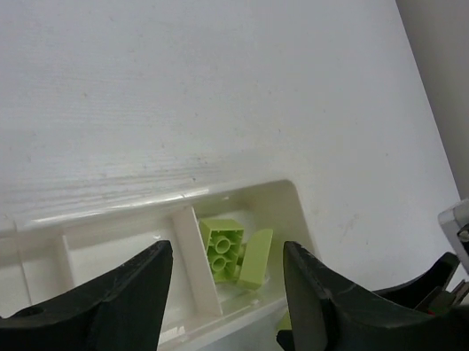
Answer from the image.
<question>If the white divided tray @ (16, 269) were shoved to the right across the picture, would it head toward the edge or the middle?</question>
<answer>the middle</answer>
<question>Which thirds line would the white divided tray @ (16, 269) have to cross the centre of the frame to reach: right or left?</question>
<answer>right</answer>
